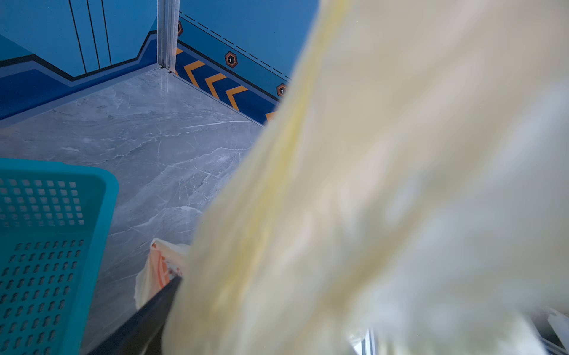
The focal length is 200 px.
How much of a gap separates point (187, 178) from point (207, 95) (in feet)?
1.122

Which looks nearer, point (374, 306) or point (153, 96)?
point (374, 306)

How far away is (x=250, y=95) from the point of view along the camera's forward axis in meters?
0.718

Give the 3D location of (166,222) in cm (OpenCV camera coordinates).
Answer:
(-20.5, 8.3, 36.7)

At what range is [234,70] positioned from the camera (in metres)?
0.679

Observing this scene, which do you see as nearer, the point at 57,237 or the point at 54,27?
the point at 57,237

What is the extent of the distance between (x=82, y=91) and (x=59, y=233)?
1.124 feet

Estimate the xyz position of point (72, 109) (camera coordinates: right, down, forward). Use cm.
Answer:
(-44.1, -13.0, 42.7)

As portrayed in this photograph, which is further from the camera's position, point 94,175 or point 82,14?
point 82,14

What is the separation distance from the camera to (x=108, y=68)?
20.90 inches

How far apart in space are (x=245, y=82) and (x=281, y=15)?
0.714 feet

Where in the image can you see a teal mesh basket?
(46, 245)

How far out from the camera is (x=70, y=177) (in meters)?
0.257

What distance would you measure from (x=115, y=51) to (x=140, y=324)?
698 mm

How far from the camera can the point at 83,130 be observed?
0.408 metres

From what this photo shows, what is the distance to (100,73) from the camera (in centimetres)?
51.5

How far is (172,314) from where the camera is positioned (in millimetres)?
79

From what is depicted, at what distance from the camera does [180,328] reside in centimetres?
6.7
